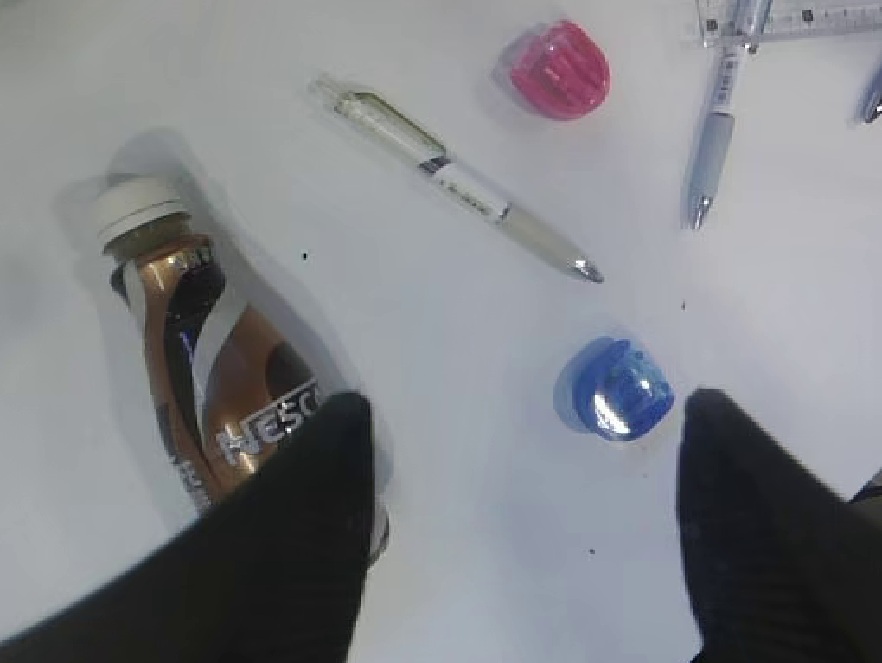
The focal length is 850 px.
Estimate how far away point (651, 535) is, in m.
0.383
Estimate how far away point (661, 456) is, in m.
0.386
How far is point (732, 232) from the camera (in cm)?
39.9
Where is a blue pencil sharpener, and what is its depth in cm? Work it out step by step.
Pixel: (616, 386)
Edge pixels: (583, 361), (658, 423)
Size in the image = √((658 - 583)² + (423 - 361)²) = 97 px
Actual size ≈ 4.1 cm
Distance from the camera = focal length × actual size / size in the image = 850 × 4.1 / 97 = 35.9 cm
